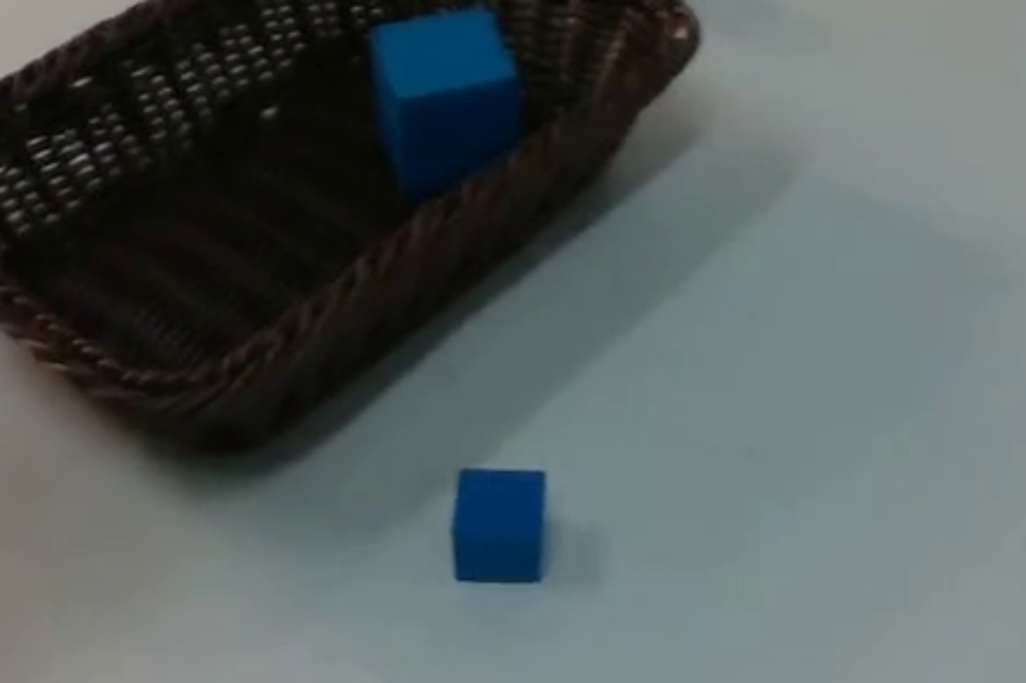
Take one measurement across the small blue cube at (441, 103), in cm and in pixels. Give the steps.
Actual size ≈ 6.0 cm
Endpoints: (378, 116), (519, 88)
Size in pixels = √((519 - 378)² + (116 - 88)²) = 144 px
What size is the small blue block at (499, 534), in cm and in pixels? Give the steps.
Actual size ≈ 3.6 cm
Endpoints: (499, 472), (499, 581)
Size in pixels = 581 - 472 = 109 px
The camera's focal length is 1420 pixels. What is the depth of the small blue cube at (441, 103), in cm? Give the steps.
Distance = focal length × actual size / size in pixels = 1420 × 6.0 / 144 = 59.2 cm
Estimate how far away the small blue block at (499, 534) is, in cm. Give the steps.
Distance = focal length × actual size / size in pixels = 1420 × 3.6 / 109 = 46.9 cm
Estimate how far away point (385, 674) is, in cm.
45.1
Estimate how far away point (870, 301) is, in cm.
55.9
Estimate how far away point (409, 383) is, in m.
0.535
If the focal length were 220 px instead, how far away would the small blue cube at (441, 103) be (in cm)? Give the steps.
Distance = focal length × actual size / size in pixels = 220 × 6.0 / 144 = 9.2 cm
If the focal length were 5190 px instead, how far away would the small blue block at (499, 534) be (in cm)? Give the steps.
Distance = focal length × actual size / size in pixels = 5190 × 3.6 / 109 = 171.4 cm
